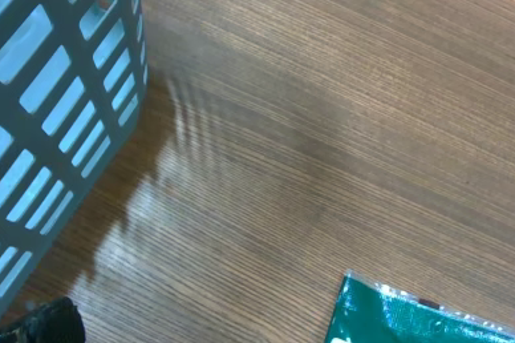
Does the basket at (x=16, y=68) lie closer than 6 centimeters to the tips of the claw? (Y/N)

N

